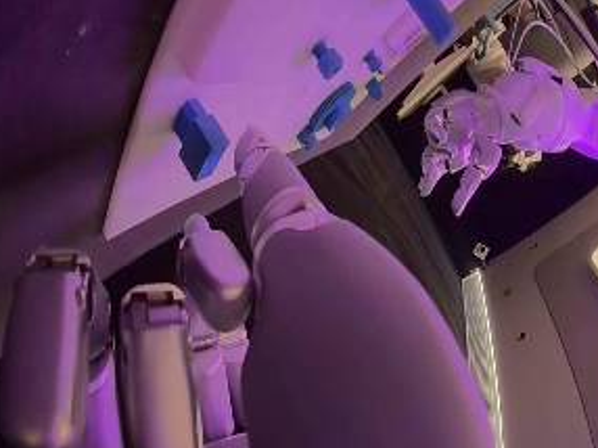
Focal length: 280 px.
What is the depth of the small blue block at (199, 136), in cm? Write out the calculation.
Real size ≈ 2.3 cm
Endpoints: (180, 156), (217, 119)
Size in pixels = √((217 - 180)² + (156 - 119)²) = 52 px
Distance from the camera = focal length · real size / size in pixels = 280 · 2.3 / 52 = 12.4 cm
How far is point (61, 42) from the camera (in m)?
0.057
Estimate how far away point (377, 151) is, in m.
2.100
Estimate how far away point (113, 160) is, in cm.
11.8
